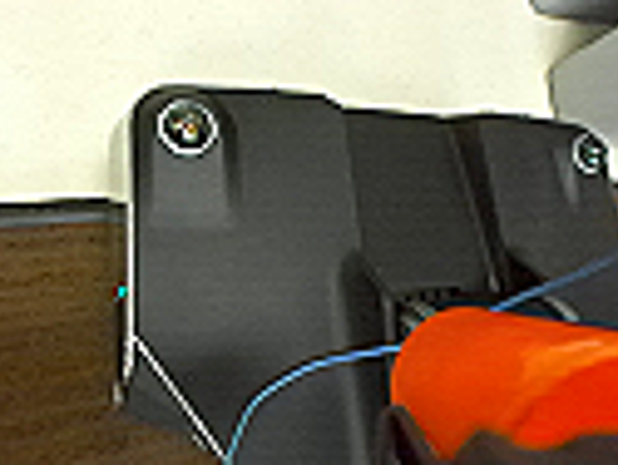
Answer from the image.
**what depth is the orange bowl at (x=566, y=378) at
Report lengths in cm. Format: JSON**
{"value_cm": 11.2}

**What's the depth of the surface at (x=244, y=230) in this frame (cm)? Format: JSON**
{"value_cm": 44.3}

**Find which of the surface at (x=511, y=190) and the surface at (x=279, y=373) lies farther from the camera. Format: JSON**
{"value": "surface at (x=511, y=190)"}

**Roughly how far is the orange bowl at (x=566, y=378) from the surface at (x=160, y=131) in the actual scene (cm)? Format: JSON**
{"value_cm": 40.8}

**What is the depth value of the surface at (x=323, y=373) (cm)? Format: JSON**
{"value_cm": 41.7}

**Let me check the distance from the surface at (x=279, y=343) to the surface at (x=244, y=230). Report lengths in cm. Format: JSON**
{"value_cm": 11.4}

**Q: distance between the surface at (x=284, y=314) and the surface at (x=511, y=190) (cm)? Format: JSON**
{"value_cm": 34.3}

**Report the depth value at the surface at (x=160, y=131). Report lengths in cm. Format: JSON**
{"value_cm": 43.6}

